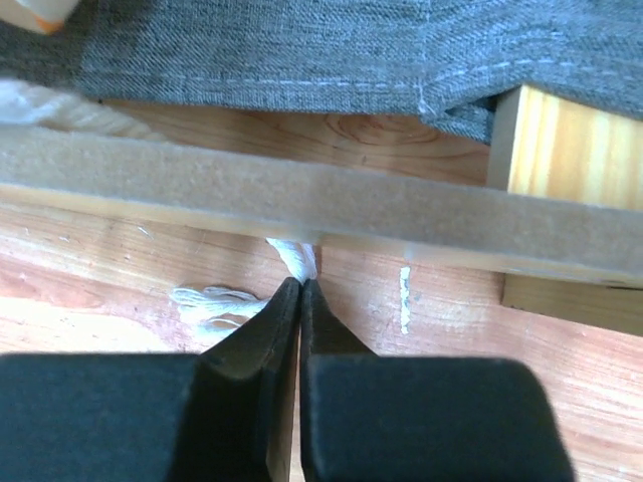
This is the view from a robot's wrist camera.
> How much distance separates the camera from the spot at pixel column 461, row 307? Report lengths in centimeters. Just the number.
15.2
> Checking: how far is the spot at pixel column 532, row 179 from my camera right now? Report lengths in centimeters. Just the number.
7.5
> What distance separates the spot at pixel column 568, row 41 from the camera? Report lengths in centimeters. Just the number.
7.5
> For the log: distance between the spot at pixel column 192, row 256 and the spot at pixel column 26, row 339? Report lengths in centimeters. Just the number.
7.4
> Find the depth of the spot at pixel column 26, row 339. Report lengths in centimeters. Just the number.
15.5
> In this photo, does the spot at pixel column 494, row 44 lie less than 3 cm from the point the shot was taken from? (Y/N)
N
